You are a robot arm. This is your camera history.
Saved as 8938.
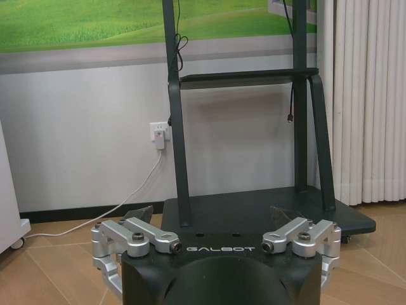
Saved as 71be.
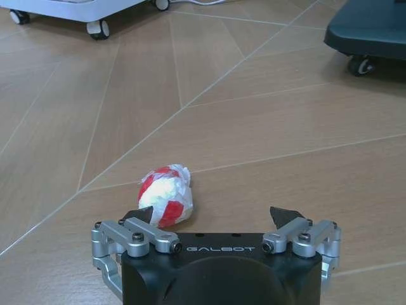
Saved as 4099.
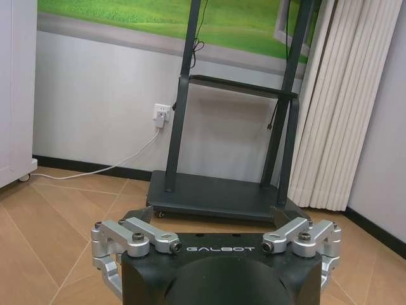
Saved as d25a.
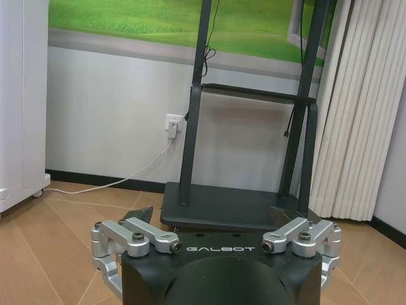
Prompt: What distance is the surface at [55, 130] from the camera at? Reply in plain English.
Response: The distance between the lens and the surface at [55, 130] is 129.5cm.

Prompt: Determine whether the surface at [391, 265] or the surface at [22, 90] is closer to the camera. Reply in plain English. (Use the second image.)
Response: Of the surface at [391, 265] and the surface at [22, 90], the camera is closer to the surface at [391, 265].

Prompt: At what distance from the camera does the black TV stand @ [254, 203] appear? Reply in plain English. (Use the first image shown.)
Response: The black TV stand @ [254, 203] lies at roughly 101.9cm from the camera.

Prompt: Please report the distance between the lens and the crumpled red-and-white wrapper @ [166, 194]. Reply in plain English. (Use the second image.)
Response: The crumpled red-and-white wrapper @ [166, 194] lies at roughly 22.9cm from the camera.

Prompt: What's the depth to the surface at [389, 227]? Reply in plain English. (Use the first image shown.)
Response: The surface at [389, 227] appears at a camera distance of 92.3cm.

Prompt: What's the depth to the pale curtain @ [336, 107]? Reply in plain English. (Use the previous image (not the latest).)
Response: Seen from the camera, the pale curtain @ [336, 107] lies at a depth of 125.7cm.

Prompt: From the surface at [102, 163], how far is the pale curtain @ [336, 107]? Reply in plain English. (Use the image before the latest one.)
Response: The surface at [102, 163] and the pale curtain @ [336, 107] are 127.4cm apart.

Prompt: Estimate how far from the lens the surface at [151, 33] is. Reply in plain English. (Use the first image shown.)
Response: The image puts the surface at [151, 33] at a depth of 106.9cm.

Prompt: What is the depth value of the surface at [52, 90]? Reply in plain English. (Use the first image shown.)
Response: Along the camera's viewing axis, the surface at [52, 90] is 108.8cm out.

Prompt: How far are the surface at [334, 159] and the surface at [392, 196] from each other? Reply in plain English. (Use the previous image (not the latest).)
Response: Measured in 3D, the distance from the surface at [334, 159] to the surface at [392, 196] is 30.0cm.

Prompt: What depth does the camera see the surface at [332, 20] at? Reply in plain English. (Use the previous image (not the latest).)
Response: The surface at [332, 20] has a depth from the camera of 117.6cm.

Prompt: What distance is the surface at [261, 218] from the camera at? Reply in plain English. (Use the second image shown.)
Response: The surface at [261, 218] lies at roughly 25.3cm from the camera.

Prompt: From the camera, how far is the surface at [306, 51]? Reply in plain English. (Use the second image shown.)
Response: The surface at [306, 51] is at a depth of 49.7cm.

